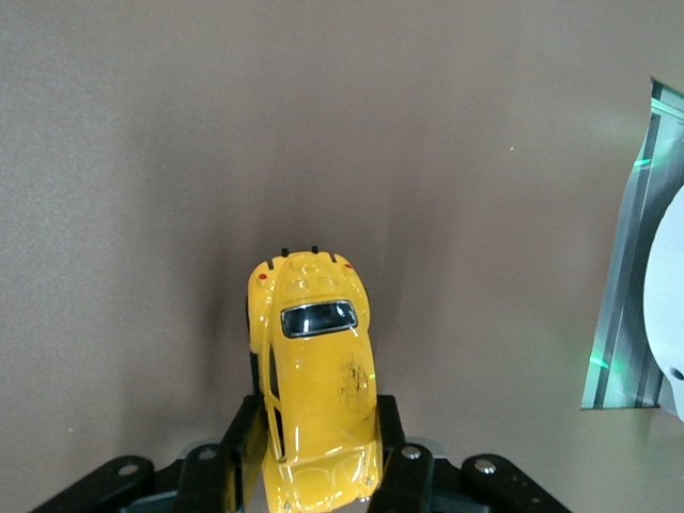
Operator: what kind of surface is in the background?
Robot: plain, smooth grey-brown surface
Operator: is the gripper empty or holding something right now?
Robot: It's holding something between its two fingers.
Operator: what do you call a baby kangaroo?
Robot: A baby kangaroo is called a joey.
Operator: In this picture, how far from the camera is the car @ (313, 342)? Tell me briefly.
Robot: 13.9 cm from the camera.
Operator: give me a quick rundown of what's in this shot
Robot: A black two-finger gripper has a yellow toy car between its fingers over a plain grey-brown surface, with a white rounded object and a pale greenish strip-like area at the right edge.
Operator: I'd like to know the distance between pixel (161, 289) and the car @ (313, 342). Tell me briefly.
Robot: Straight line: 5.8 cm.
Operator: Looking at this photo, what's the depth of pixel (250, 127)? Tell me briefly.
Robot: 15.2 cm or so.
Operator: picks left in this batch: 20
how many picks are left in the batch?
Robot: There are 20 picks left.
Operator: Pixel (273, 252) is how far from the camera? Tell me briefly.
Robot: 16.0 cm from the camera.
